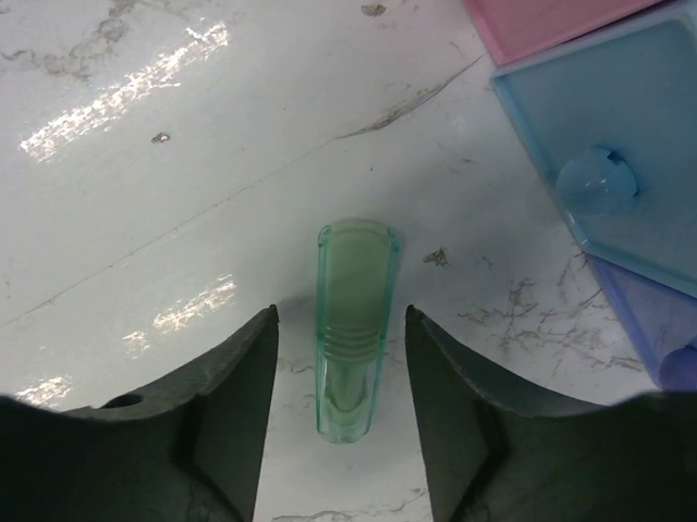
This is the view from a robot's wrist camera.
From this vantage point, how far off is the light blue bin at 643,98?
Relative to the camera, the light blue bin at 643,98 sits at a depth of 0.086 m.

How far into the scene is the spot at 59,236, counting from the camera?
Relative to the camera, the spot at 59,236 sits at a depth of 0.142 m.

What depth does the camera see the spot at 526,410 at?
Seen from the camera, the spot at 526,410 lies at a depth of 0.065 m.

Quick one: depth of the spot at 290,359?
Measured from the camera, the spot at 290,359 is 0.161 m away.

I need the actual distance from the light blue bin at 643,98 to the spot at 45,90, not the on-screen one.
As the crow flies, the light blue bin at 643,98 to the spot at 45,90 is 0.162 m.

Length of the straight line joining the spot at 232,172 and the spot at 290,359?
Between the spot at 232,172 and the spot at 290,359, the distance is 0.072 m.

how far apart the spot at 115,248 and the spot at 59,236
The spot at 59,236 lies at a distance from the spot at 115,248 of about 0.019 m.

